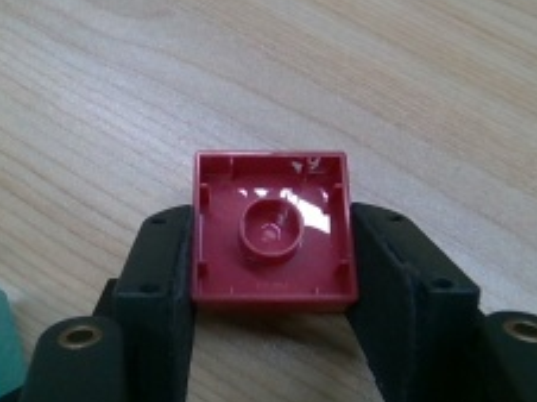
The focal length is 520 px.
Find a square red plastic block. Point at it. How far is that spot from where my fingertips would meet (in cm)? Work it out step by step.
Where the fingertips would meet: at (267, 239), depth ≈ 11.2 cm
Square red plastic block: at (272, 198), depth ≈ 8.9 cm
Ahead = object depth − fingertip depth = 8.9 − 11.2 = -2.3 cm
Right of the fingertips ≈ -0.1 cm
Down from the fingertips ≈ -0.8 cm
Straight-line distance = √(ahead² + right² + down²) = √((-2.3)² + (-0.1)² + (-0.8)²) = 2.4 cm
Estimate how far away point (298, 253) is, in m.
0.089
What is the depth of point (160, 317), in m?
0.068
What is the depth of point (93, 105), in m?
0.129
